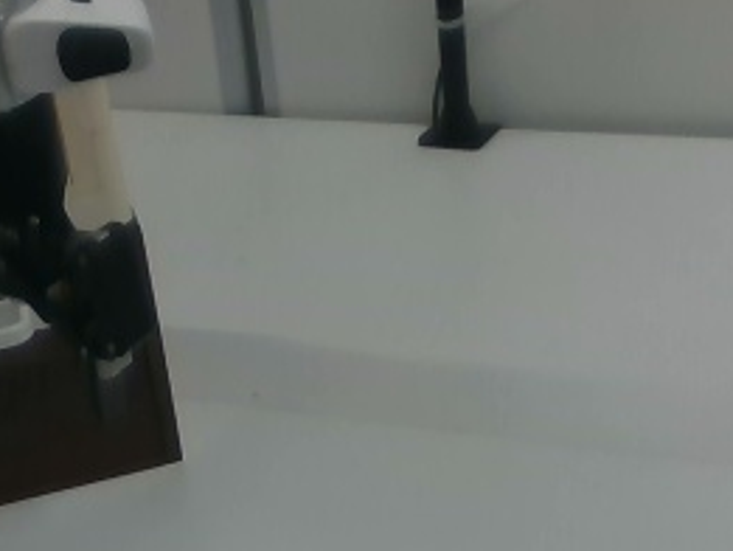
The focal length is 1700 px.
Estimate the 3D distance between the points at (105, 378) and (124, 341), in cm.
3.5
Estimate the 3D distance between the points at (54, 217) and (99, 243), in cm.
2.9
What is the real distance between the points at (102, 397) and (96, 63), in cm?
16.9
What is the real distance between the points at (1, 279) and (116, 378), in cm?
7.4
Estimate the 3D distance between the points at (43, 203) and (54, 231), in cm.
1.8
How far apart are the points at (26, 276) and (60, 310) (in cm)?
2.2
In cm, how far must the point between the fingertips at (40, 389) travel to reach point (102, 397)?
5.2
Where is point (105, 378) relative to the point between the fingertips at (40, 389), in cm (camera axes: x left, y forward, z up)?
-3.8, -4.5, 0.3
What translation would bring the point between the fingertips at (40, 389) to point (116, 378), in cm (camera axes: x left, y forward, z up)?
-4.3, -4.3, 0.3
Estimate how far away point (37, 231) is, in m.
0.799
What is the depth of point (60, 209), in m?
0.804
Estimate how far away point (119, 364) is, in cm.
84.1
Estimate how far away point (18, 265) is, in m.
0.812
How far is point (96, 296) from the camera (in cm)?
79.9
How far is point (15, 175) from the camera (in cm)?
77.7
